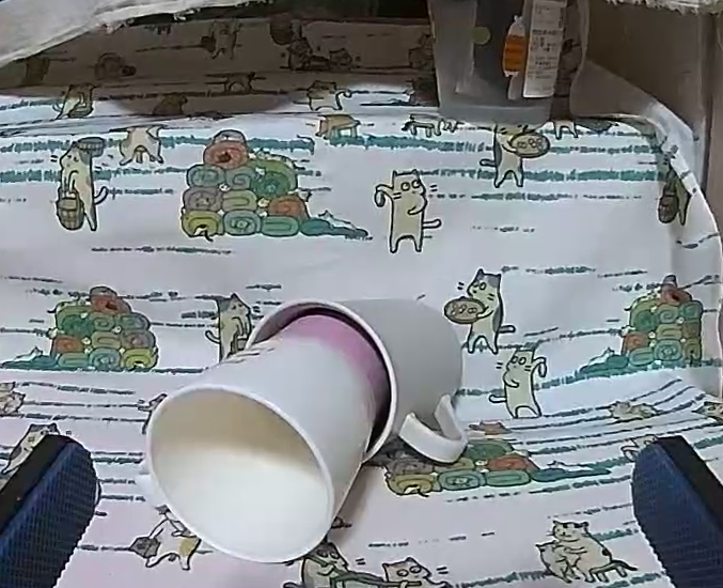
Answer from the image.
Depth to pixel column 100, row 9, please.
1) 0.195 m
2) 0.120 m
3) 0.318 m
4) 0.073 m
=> 3) 0.318 m
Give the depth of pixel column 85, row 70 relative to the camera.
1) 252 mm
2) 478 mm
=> 2) 478 mm
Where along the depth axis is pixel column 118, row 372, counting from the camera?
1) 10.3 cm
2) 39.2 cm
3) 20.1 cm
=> 2) 39.2 cm
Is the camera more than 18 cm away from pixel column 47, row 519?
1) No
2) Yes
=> 1) No
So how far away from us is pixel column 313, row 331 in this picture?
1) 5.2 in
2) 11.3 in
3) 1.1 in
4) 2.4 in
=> 2) 11.3 in
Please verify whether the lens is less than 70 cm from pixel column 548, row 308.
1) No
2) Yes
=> 2) Yes
